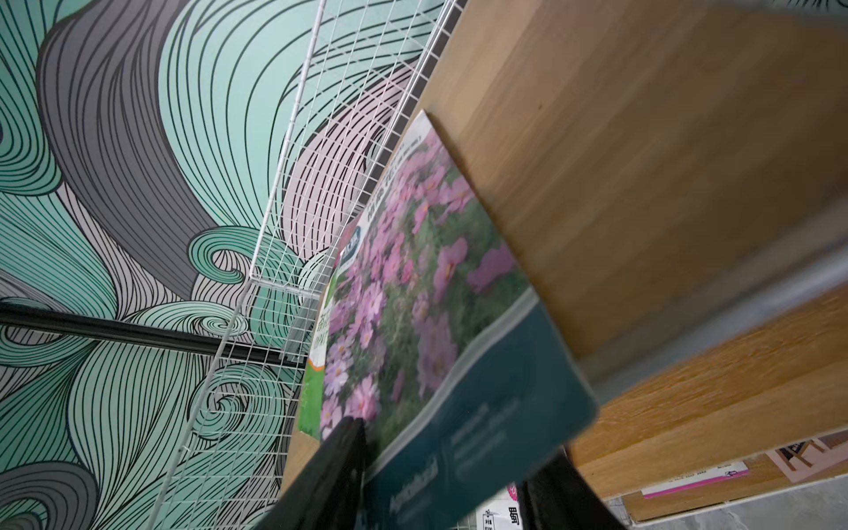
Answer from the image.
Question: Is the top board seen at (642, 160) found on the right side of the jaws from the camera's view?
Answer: Yep.

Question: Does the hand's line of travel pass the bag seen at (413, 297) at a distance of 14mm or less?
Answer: Nope.

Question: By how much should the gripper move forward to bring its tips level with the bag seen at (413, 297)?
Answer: 26mm.

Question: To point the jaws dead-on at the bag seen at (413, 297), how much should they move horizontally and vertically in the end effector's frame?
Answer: Left: 7mm, up: 30mm.

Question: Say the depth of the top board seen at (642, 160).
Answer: 53mm.

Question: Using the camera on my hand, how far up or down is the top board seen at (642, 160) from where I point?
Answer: Up: 79mm.

